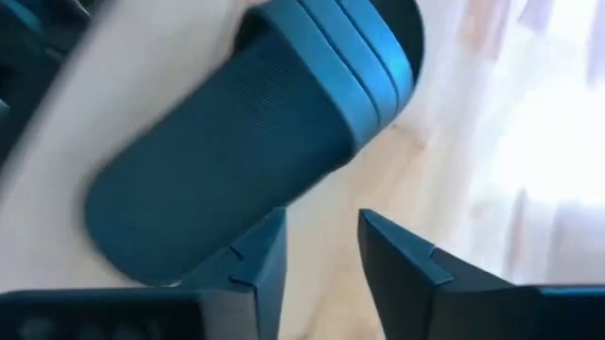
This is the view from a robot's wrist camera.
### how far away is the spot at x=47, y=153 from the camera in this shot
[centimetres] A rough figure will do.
~16 centimetres

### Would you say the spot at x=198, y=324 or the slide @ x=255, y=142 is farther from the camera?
the slide @ x=255, y=142

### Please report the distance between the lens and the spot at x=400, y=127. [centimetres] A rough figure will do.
~22 centimetres

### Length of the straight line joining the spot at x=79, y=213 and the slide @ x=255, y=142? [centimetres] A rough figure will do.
~10 centimetres

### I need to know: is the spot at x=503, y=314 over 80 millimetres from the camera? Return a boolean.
false

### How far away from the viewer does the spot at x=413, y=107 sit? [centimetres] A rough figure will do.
~23 centimetres

